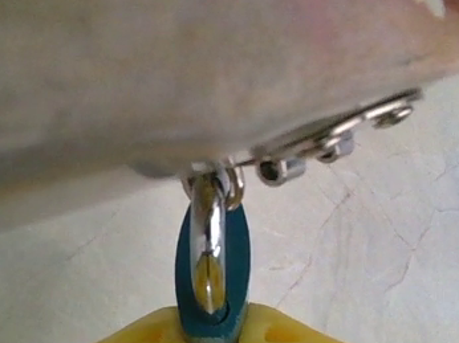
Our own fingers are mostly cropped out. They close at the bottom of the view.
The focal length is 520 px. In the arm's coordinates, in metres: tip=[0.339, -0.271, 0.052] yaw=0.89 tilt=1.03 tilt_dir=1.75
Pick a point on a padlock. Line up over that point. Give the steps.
Padlock: at (215, 266)
Spot straight below the gripper: (105, 328)
Gap right in the picture ≈ -0.019 m (measured parallel to the ground, though from here the point appears right of the landing spot)
Gap up in the picture ≈ 0.013 m
Picture right, in the arm's axes = (cos(yaw), sin(yaw)) = (cos(0.89), sin(0.89)) = (0.629, 0.777)
Picture up, in the arm's axes = (-sin(yaw), cos(yaw)) = (-0.777, 0.629)
Move = gap right × picture right + gap up × picture up = -0.019 × (0.629, 0.777) + 0.013 × (-0.777, 0.629) = (-0.022, -0.007) m
New position = tip + move = (0.339, -0.271) + (-0.022, -0.007) = (0.317, -0.278) m
Distance to move = √((-0.022)² + (-0.007)²) = 0.023 m
Lined up already (within 0.02 m)? 0.023 ≥ 0.02, so no
